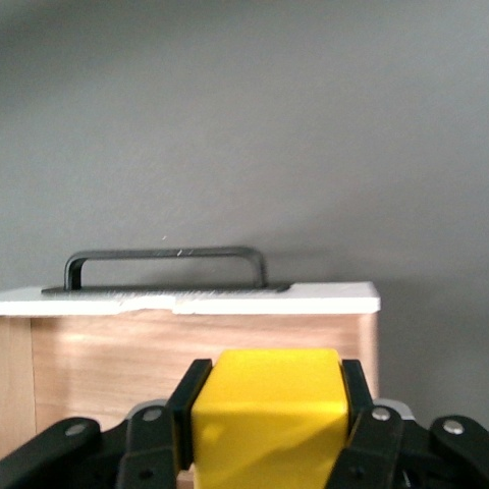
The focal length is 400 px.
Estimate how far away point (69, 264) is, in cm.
35.8
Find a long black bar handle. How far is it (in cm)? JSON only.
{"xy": [72, 282], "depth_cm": 36.3}
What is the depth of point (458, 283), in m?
0.426
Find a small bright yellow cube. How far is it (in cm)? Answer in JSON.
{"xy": [269, 412], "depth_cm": 12.4}
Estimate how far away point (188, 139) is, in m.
0.442
